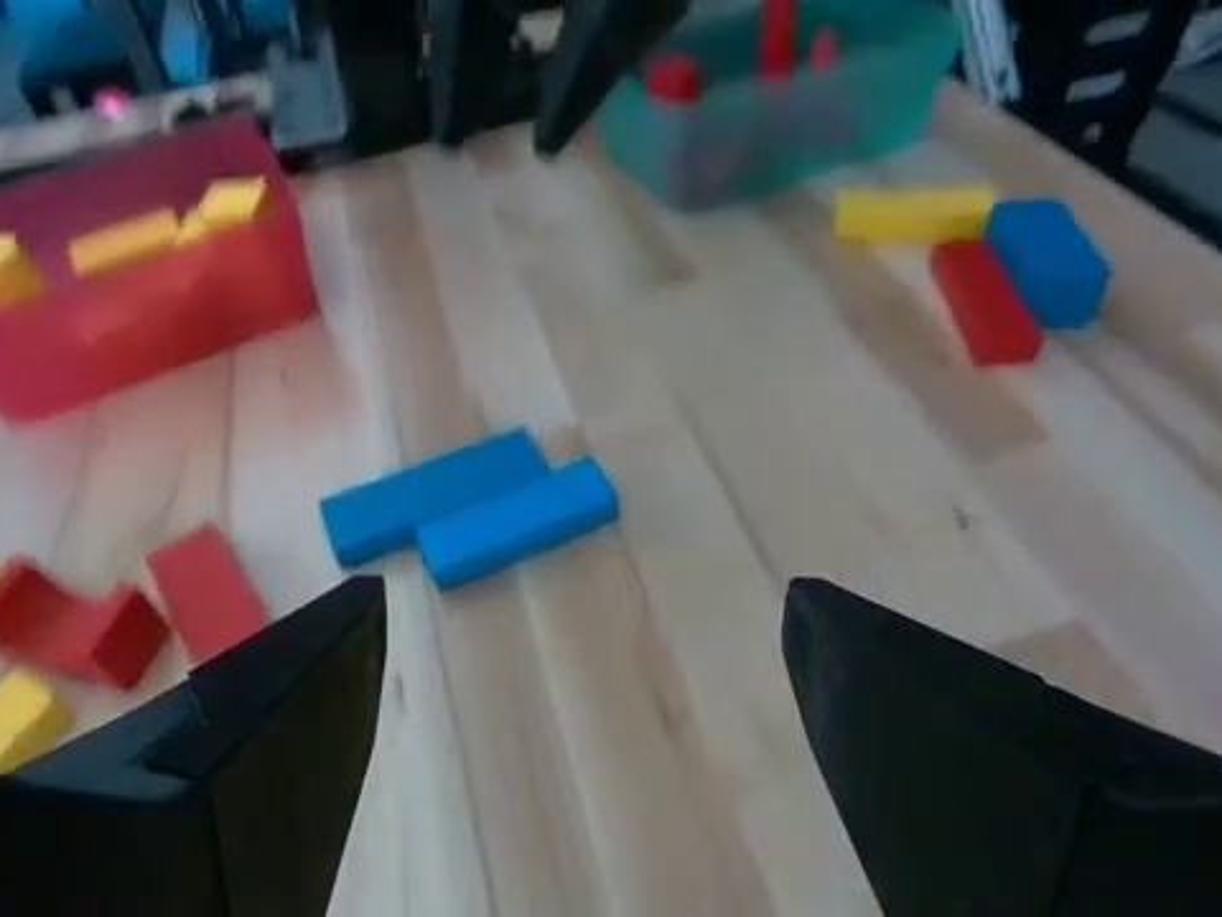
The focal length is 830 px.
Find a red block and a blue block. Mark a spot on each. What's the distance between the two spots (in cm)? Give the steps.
Red block: pixel (994, 319), depth: about 35.3 cm
Blue block: pixel (530, 520), depth: about 31.1 cm
Difference in the image plane: about 21.8 cm
Depth difference = 35.3 - 31.1 = 4.2 cm
Distance = sqrt(difference in the image plane^2 + depth difference^2) = sqrt(21.8^2 + 4.2^2) = 22.2 cm
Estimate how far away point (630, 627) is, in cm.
29.2
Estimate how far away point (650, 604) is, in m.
0.298
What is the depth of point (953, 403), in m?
0.344
